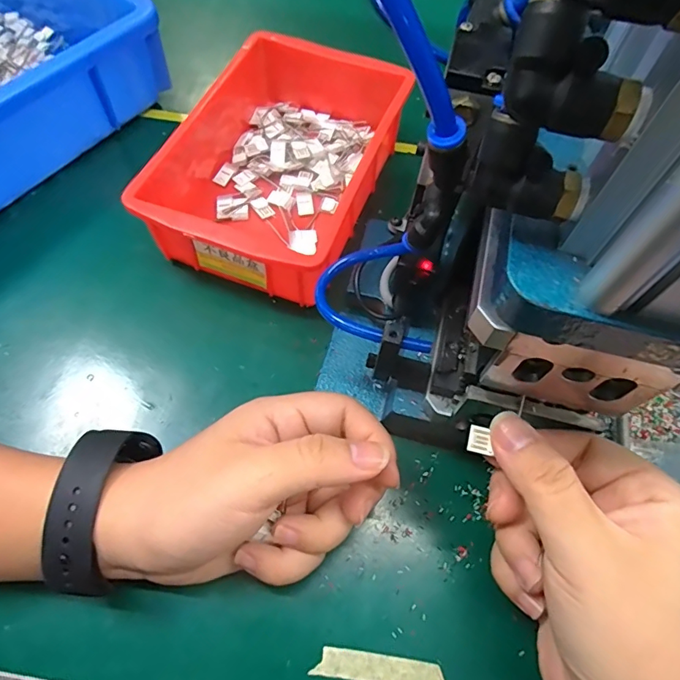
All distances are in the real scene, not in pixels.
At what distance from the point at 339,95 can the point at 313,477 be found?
0.335 m

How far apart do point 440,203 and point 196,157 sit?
0.223 meters

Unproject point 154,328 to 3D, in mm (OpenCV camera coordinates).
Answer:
(-123, -7, 309)

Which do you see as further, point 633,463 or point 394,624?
point 394,624

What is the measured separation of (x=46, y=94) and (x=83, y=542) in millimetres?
288

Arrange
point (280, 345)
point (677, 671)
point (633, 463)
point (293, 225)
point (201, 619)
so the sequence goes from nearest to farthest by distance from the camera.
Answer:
1. point (677, 671)
2. point (633, 463)
3. point (201, 619)
4. point (280, 345)
5. point (293, 225)

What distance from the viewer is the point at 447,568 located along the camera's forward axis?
25.2 centimetres

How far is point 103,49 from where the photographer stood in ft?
1.070

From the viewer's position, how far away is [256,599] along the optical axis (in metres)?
0.244

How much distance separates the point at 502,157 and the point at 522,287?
0.113 ft

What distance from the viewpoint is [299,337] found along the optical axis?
12.34 inches

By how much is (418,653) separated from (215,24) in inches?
22.89

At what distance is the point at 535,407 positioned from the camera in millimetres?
212

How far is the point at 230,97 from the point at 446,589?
376 mm

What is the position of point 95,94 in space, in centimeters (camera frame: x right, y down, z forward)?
(-18.0, -18.1, 34.6)

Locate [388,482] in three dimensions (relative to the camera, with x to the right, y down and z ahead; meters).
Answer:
(0.022, 0.065, 0.213)

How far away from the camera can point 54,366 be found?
0.973 ft

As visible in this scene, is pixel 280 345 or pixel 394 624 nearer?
pixel 394 624

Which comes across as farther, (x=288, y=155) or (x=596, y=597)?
(x=288, y=155)

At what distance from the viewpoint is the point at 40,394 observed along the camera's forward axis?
0.288 metres

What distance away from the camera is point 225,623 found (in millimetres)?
239

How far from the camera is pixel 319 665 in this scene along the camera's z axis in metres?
0.231

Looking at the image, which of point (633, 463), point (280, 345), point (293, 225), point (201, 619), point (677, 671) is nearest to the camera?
point (677, 671)
